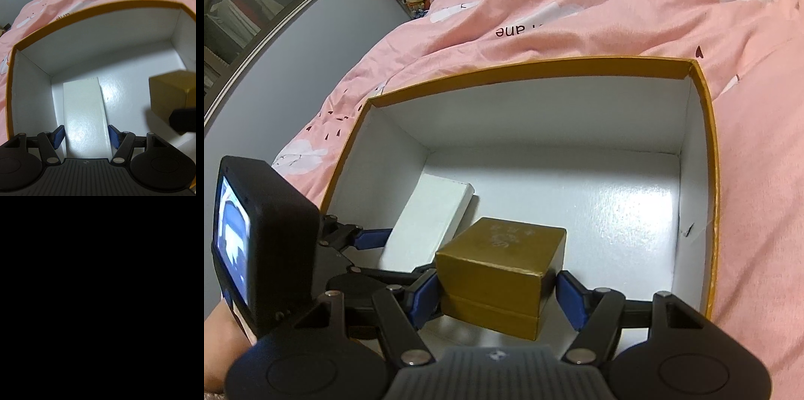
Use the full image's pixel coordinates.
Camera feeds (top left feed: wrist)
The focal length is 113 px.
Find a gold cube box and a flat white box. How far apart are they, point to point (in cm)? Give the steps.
Gold cube box: pixel (176, 96), depth ≈ 6.7 cm
Flat white box: pixel (85, 111), depth ≈ 15.2 cm
Difference in the image plane ≈ 7.4 cm
Depth difference = 15.2 - 6.7 = 8.5 cm
Straight-line distance = √(difference in the image plane² + depth difference²) = √(7.4² + 8.5²) = 11.3 cm
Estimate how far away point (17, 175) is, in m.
0.040
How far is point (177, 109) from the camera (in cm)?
6.6
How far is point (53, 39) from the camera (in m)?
0.147
